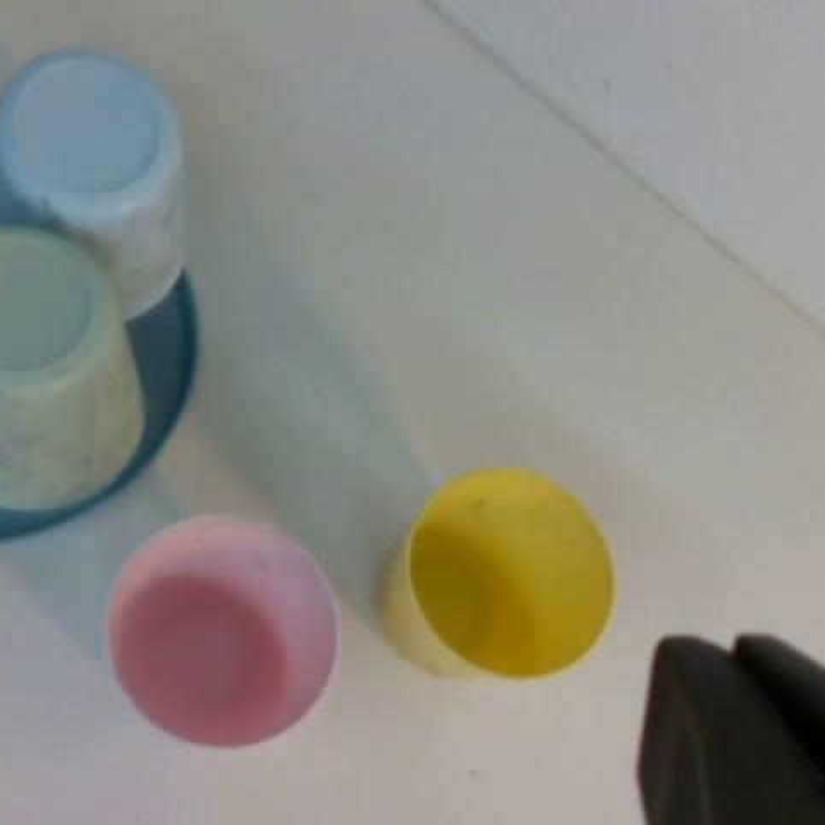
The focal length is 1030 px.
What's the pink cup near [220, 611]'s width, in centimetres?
7.7 centimetres or so.
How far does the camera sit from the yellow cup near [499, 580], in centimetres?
Its depth is about 44.6 centimetres.
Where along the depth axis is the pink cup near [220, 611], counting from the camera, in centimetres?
Maybe 41.1 centimetres.
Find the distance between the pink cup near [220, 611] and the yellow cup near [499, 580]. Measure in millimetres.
roughly 123 millimetres
